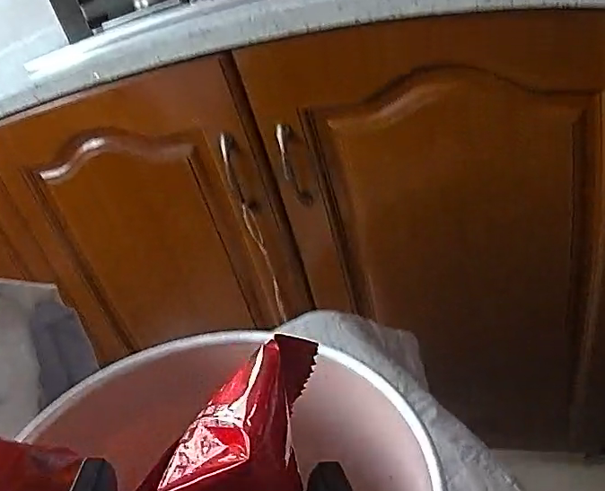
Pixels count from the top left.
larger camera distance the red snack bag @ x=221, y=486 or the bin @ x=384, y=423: the bin
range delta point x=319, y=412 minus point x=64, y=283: -0.652 metres
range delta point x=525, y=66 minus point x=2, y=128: -0.223 metres
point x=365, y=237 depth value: 0.688 metres
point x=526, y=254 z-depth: 0.630 metres
